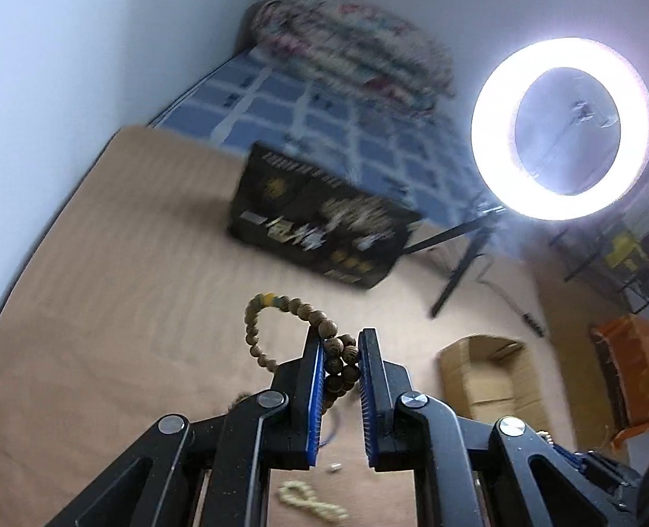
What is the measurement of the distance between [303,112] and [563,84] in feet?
2.16

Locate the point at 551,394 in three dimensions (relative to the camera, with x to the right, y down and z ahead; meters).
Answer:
(0.458, 0.274, 0.498)

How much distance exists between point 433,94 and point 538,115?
2.718 ft

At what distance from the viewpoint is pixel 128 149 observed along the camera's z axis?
437 mm

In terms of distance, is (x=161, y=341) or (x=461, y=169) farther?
(x=461, y=169)

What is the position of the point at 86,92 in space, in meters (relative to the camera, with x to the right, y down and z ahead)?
(-0.330, -0.228, 0.303)

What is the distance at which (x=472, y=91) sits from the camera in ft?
4.41

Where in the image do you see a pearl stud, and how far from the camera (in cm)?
(335,469), 29.6 cm

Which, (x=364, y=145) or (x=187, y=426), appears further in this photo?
(x=364, y=145)

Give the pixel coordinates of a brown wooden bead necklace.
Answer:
(334, 354)

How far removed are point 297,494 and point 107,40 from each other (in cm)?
60.0

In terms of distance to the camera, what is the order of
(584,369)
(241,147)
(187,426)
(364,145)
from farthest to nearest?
(584,369), (364,145), (241,147), (187,426)

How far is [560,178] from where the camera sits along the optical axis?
1.127ft

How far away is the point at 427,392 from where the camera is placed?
0.40 m

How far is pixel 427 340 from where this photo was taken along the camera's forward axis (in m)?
0.47

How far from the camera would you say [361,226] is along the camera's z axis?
0.41 meters

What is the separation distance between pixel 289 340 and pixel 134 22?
51.5 centimetres

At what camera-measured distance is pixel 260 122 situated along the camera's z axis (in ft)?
2.24

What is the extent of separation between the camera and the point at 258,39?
0.86m
